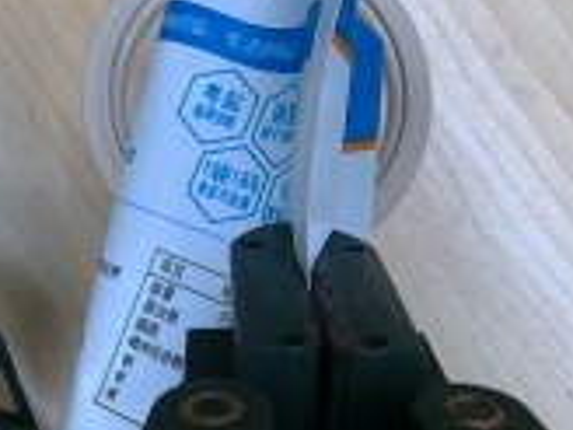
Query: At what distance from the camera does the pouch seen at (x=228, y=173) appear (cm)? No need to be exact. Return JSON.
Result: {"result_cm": 13}
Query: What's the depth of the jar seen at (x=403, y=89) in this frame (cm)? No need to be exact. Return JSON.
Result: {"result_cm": 18}
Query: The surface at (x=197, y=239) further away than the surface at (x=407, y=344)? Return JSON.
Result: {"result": true}
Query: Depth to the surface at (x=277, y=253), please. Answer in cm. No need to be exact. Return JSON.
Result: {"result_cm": 11}
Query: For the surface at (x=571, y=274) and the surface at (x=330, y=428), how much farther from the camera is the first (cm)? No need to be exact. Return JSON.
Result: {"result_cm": 19}
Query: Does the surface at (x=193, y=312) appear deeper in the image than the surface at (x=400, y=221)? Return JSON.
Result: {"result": false}
